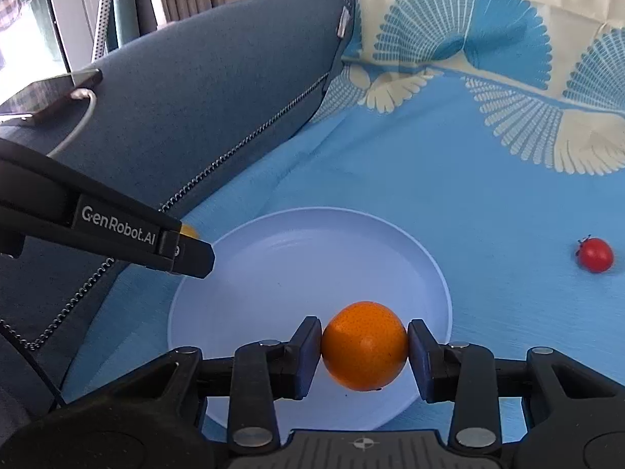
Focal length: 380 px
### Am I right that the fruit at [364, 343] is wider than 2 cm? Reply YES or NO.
YES.

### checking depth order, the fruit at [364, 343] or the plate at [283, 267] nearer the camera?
fruit

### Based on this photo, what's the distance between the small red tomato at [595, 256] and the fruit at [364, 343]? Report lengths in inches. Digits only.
9.6

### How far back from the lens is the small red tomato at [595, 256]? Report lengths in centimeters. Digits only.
27.3

